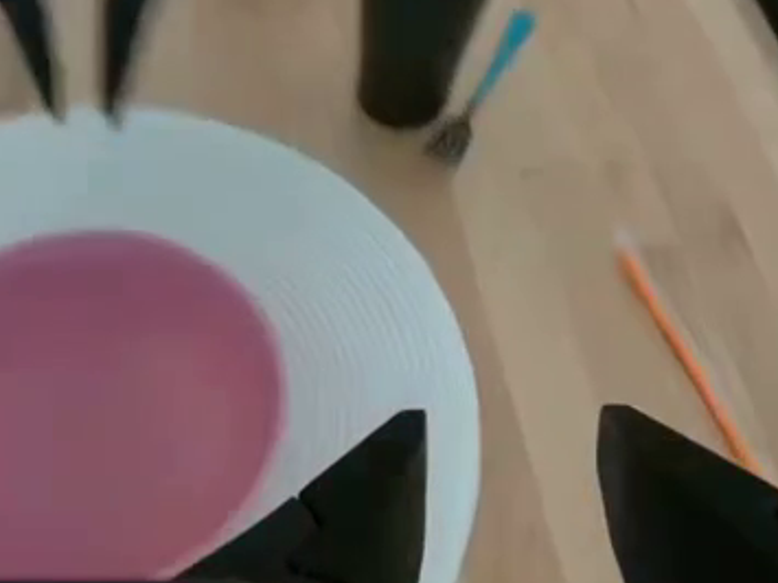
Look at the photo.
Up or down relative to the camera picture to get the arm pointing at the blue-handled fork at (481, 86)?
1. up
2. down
1.
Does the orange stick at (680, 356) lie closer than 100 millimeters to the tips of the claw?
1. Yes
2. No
2.
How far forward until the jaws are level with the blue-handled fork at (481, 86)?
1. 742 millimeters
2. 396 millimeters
2.
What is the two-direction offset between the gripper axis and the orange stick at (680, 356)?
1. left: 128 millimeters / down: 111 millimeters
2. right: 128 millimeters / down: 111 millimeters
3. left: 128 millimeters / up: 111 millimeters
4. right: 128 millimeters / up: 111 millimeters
2.
